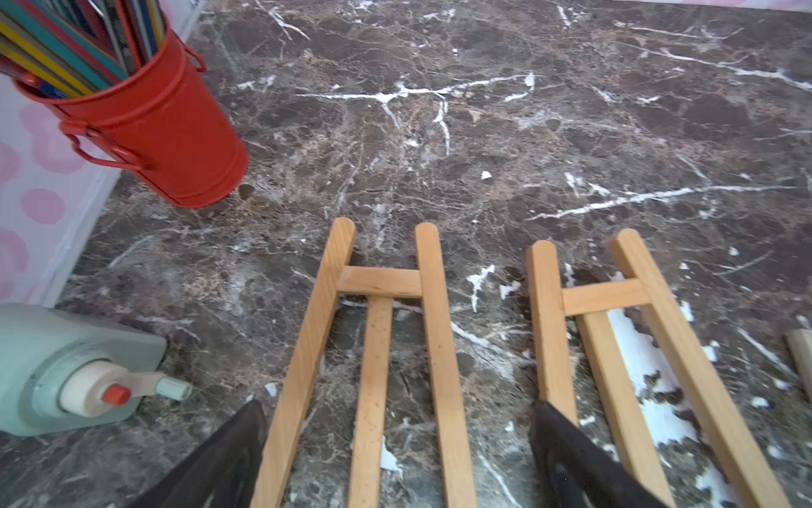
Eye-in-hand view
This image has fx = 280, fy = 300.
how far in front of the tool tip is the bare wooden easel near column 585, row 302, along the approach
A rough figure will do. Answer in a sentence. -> I'd say 11 centimeters.
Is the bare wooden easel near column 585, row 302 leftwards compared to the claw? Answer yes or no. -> No
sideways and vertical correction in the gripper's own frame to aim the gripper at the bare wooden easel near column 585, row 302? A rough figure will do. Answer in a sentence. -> The gripper should go 14 centimeters right and 4 centimeters down.
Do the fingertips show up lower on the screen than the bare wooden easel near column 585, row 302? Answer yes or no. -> Yes.
